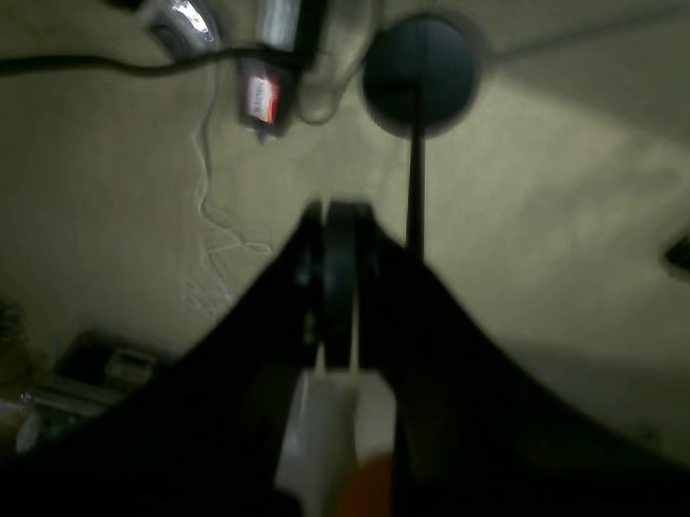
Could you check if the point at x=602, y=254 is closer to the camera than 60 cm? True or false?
False.
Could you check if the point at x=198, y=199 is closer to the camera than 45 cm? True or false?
False.
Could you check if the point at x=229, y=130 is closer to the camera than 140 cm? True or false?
True.
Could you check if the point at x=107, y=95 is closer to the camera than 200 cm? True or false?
True.
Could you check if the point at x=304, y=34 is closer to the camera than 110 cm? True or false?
True.
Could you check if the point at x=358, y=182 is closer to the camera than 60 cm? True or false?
False.
